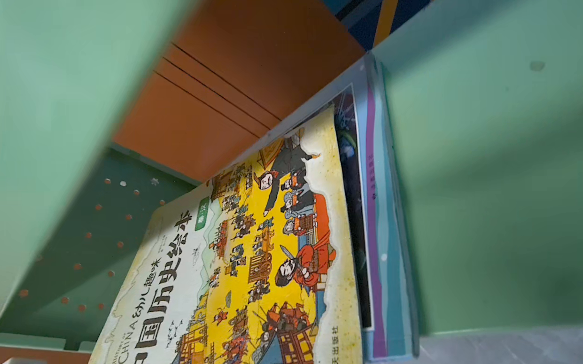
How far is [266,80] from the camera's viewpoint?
1.772ft

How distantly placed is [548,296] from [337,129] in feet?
0.499

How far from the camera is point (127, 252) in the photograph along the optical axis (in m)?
0.341

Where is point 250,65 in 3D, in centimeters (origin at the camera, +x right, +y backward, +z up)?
(-6.3, -52.0, 16.8)

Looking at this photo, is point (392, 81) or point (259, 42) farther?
point (259, 42)

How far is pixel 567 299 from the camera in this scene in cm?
10.3

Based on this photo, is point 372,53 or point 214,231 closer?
point 372,53

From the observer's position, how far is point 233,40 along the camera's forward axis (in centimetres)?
48.6

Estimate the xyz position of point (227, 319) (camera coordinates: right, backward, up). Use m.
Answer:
(-0.042, -0.203, -0.084)

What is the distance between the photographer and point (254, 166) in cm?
28.4

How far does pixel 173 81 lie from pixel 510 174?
0.546 meters

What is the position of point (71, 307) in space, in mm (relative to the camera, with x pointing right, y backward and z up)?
(-196, -290, -106)

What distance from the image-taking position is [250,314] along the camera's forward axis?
193 mm

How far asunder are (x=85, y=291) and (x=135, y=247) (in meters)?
0.060

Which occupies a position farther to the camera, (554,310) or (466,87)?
(466,87)

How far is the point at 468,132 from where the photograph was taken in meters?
0.157

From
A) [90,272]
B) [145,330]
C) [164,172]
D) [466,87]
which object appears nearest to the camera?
[466,87]

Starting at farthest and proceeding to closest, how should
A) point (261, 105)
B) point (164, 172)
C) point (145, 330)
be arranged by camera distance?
point (261, 105) → point (164, 172) → point (145, 330)

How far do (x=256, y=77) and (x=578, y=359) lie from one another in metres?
0.503

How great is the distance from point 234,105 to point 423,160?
47.5 cm

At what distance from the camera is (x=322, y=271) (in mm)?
175

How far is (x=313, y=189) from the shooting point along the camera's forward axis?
21.3cm

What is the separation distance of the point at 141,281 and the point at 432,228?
266mm
